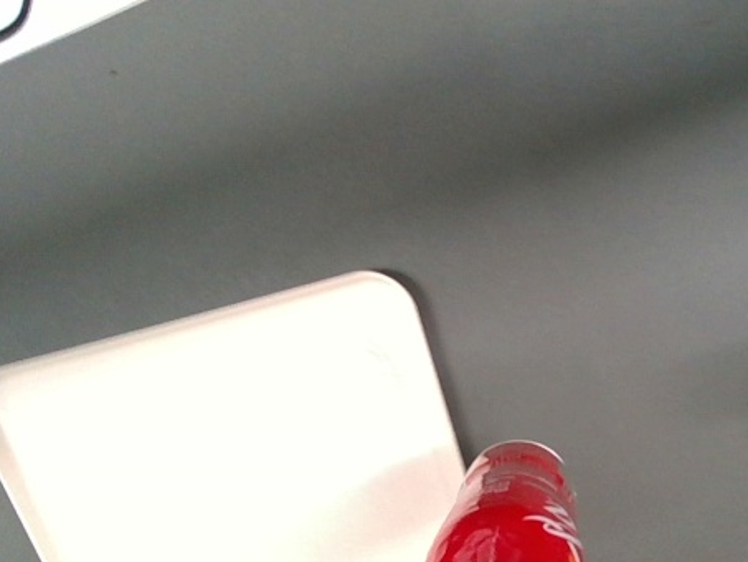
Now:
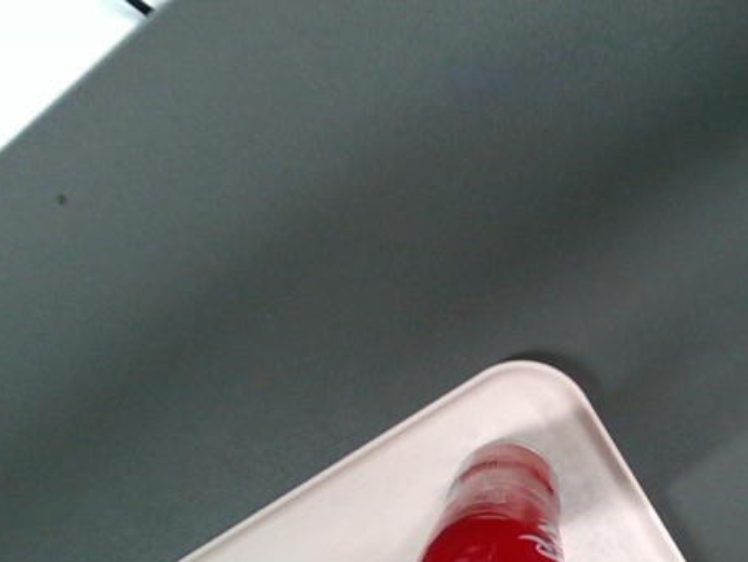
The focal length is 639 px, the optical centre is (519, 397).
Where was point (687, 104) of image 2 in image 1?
[529, 145]
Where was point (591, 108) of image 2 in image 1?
[469, 128]
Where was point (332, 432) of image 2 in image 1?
[254, 282]
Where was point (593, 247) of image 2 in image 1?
[447, 217]
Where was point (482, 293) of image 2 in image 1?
[370, 224]
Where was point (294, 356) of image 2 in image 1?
[242, 226]
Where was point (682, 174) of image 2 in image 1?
[515, 189]
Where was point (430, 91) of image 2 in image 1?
[370, 84]
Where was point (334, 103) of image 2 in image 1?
[307, 71]
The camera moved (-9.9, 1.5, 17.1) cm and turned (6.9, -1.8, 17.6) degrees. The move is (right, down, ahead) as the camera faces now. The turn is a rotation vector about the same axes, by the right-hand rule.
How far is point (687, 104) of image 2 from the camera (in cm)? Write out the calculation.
Match in image 1: (529, 145)
Lens distortion: small
Corrected for the turn = (529, 145) rotated by (-6.9, 1.8, -17.6) degrees = (486, 235)
Parallax in x = 486 - 687 = -201 px
Pixels from centre = 486 - 519 = -33 px
Depth = (focal length * move right - pixels from centre * move ahead) / parallax = (639 * (-9.9) - (-33) * 17.1) / (-201) = (-6326.1 - (-564.3)) / (-201) = -5761.8 / (-201) = 28.7 cm
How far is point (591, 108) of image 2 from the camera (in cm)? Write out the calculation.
Match in image 1: (469, 128)
Lens distortion: small
Corrected for the turn = (469, 128) rotated by (-6.9, 1.8, -17.6) degrees = (426, 237)
Parallax in x = 426 - 591 = -165 px
Pixels from centre = 426 - 519 = -93 px
Depth = (focal length * move right - pixels from centre * move ahead) / parallax = (639 * (-9.9) - (-93) * 17.1) / (-165) = (-6326.1 - (-1590.3)) / (-165) = -4735.8 / (-165) = 28.7 cm
